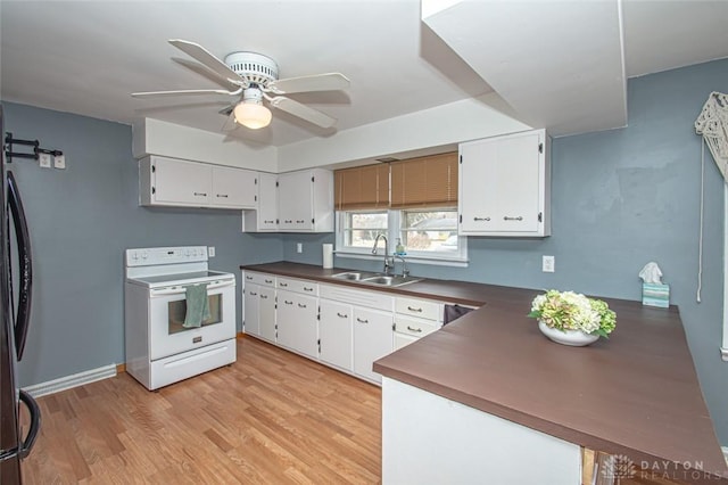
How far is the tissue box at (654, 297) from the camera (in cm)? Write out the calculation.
Endpoints: (641, 295), (670, 295)
Physical size ≈ 17.2 cm
Size in pixels = 670 - 641 = 29 px
Focal length ≈ 340 px
Depth = focal length · physical size / size in pixels = 340 · 17.2 / 29 = 201.7 cm
